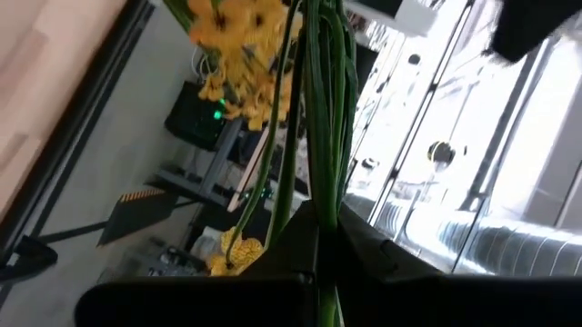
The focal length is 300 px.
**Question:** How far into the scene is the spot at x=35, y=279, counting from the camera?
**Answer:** 187 cm

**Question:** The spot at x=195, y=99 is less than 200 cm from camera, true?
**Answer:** no

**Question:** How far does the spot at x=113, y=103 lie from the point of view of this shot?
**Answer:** 184 cm

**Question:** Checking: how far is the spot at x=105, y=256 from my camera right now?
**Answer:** 264 cm

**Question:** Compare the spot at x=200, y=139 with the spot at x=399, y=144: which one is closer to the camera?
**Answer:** the spot at x=200, y=139

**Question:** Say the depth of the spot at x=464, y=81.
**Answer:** 362 cm

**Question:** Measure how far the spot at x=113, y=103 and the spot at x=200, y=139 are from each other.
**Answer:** 91 cm

